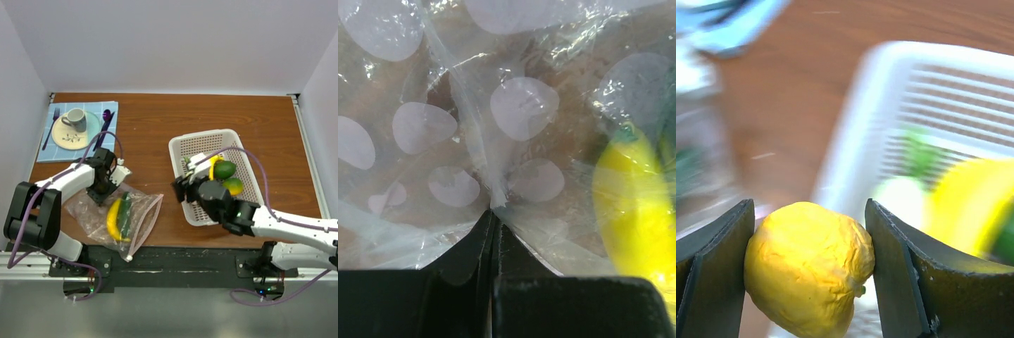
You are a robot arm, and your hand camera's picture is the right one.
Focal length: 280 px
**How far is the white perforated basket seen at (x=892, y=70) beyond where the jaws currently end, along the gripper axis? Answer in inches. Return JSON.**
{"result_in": 7}

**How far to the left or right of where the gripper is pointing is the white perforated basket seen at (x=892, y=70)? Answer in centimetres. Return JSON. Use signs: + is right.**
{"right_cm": 8}

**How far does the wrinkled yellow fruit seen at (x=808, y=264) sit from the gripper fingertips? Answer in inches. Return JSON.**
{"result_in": 2}

